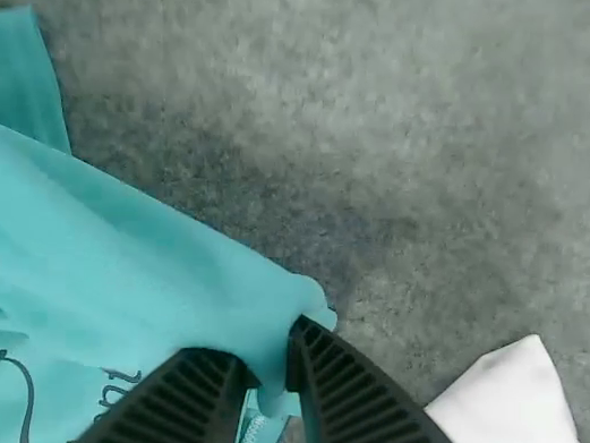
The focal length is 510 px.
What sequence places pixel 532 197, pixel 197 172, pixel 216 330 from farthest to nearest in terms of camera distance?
1. pixel 532 197
2. pixel 197 172
3. pixel 216 330

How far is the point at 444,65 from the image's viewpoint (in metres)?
0.299

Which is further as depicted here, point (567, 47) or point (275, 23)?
point (567, 47)

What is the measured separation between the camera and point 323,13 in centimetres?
28.7

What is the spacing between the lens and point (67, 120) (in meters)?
0.255

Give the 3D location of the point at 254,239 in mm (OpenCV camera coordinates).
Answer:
(-22, 10, 270)

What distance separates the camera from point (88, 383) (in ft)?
0.721

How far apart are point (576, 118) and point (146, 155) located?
0.845 feet

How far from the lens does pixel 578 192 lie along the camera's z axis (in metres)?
0.312

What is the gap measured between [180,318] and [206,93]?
176 mm

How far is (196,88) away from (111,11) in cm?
5.4

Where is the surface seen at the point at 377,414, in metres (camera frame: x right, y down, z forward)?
(0.016, 0.036, 0.094)

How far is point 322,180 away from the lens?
0.279 metres

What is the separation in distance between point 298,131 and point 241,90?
0.037 metres

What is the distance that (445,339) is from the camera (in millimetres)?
288

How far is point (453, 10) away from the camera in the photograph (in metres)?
0.303

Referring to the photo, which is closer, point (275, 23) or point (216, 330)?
point (216, 330)

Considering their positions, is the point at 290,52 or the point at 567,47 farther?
the point at 567,47

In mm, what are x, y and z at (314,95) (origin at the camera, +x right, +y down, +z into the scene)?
(11, -69, 282)

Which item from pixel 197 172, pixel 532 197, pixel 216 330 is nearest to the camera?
pixel 216 330

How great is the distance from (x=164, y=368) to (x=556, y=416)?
248 mm

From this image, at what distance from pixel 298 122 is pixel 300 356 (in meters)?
0.183

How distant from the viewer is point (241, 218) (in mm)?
269
